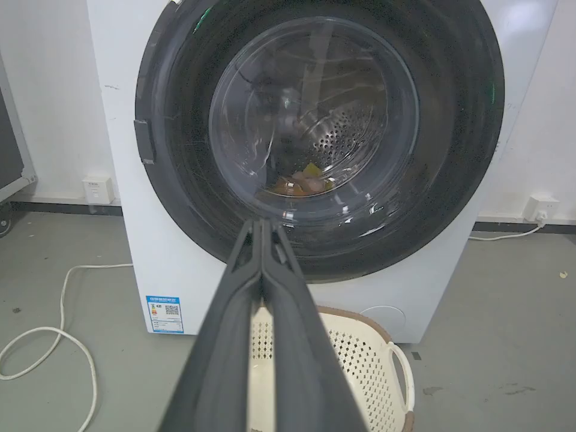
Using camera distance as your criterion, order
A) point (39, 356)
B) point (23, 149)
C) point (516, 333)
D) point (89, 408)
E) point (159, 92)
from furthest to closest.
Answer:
point (23, 149)
point (516, 333)
point (39, 356)
point (89, 408)
point (159, 92)

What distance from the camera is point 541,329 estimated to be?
783 mm

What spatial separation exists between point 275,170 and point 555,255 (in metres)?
1.153

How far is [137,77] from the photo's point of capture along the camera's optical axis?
0.364 meters

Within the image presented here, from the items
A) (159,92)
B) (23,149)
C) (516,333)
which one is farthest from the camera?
(23,149)

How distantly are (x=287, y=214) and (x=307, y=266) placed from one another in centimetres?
9.7

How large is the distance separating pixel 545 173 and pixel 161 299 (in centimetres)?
134.6

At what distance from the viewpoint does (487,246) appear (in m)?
1.108

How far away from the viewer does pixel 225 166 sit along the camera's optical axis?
0.475m

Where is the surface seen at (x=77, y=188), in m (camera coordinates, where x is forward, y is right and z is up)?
(1.040, -0.797, 0.105)

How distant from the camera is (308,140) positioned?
0.480 meters

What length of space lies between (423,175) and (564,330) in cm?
71.8

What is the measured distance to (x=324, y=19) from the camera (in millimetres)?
367

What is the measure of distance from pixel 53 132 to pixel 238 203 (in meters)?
0.891

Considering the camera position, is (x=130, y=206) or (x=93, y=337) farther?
(x=93, y=337)

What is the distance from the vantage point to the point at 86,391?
53.7cm

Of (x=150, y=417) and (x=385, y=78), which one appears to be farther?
(x=150, y=417)

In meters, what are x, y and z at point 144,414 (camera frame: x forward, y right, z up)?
(0.516, -0.262, -0.366)

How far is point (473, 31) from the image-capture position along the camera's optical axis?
34.2 centimetres

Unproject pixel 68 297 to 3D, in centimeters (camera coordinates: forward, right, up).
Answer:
(73.6, -59.0, -22.0)

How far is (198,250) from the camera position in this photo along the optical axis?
52.7 centimetres

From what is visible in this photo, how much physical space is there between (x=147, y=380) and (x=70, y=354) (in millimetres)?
195

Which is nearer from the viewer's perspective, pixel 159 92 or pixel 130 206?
pixel 159 92
